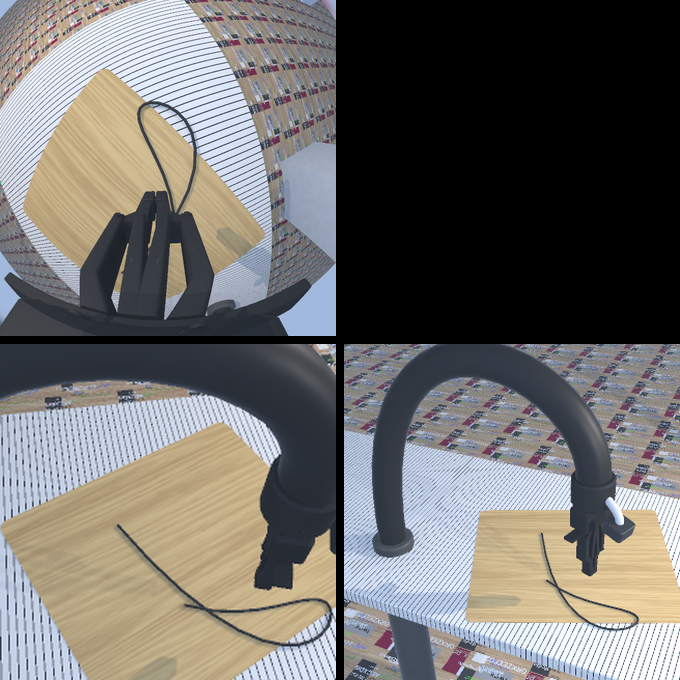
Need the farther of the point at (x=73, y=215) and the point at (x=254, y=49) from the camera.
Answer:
When the point at (x=73, y=215) and the point at (x=254, y=49) are compared by camera distance, the farther is the point at (x=254, y=49).
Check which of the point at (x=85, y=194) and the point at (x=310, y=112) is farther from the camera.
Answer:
Of the two, the point at (x=85, y=194) and the point at (x=310, y=112), the farther is the point at (x=310, y=112).
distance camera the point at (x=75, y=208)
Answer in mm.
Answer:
The image puts the point at (x=75, y=208) at a depth of 219 mm.
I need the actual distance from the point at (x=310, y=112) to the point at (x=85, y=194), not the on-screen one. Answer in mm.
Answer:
Measured in 3D, the distance from the point at (x=310, y=112) to the point at (x=85, y=194) is 1727 mm.
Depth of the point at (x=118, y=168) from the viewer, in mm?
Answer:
In camera coordinates, the point at (x=118, y=168) has a depth of 203 mm.
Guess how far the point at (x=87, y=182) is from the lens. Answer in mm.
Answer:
The point at (x=87, y=182) lies at roughly 208 mm from the camera.
